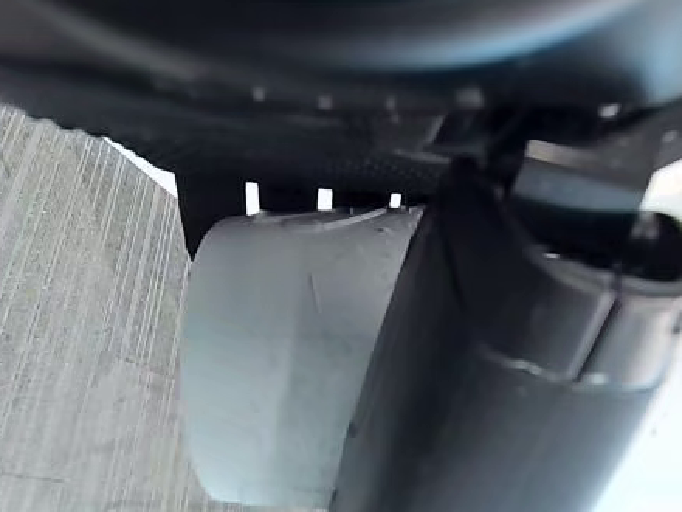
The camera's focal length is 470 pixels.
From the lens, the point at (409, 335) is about 6.1 cm away.
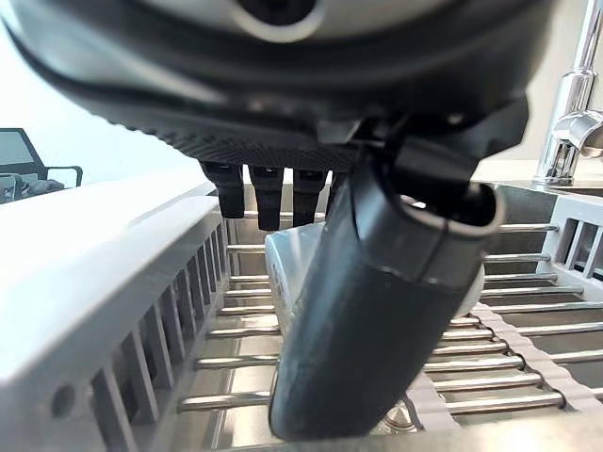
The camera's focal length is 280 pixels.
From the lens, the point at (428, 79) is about 4.8 cm away.
